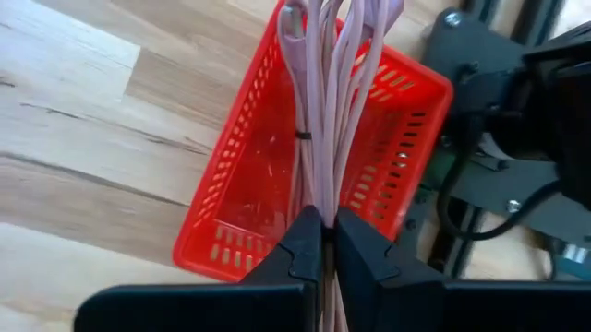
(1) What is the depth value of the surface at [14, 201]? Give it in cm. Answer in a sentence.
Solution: Its depth is about 18.9 centimeters.
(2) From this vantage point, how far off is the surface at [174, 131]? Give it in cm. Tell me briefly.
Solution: Around 20.7 centimeters.
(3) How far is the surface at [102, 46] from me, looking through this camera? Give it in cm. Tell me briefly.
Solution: Close to 19.3 centimeters.
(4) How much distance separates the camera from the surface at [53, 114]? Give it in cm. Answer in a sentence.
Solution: I'd estimate 19.0 centimeters.
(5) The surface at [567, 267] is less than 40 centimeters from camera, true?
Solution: yes
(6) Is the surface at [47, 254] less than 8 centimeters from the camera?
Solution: no
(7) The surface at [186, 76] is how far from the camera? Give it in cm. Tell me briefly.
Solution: Approximately 20.6 centimeters.
